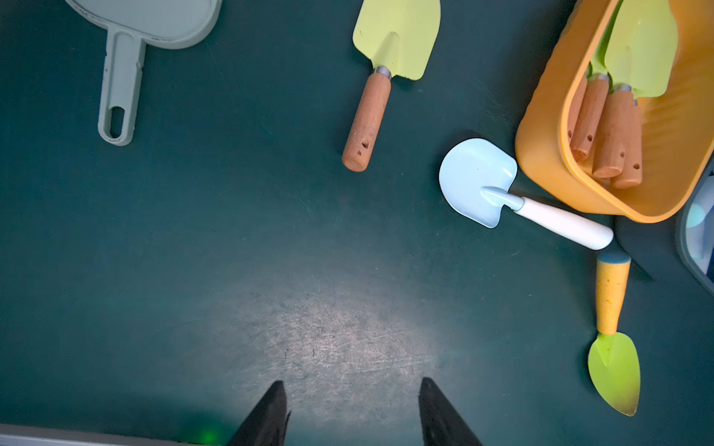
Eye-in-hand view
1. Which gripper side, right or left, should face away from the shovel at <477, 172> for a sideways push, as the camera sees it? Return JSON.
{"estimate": "left"}
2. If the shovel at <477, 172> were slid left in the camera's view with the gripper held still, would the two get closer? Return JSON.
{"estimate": "yes"}
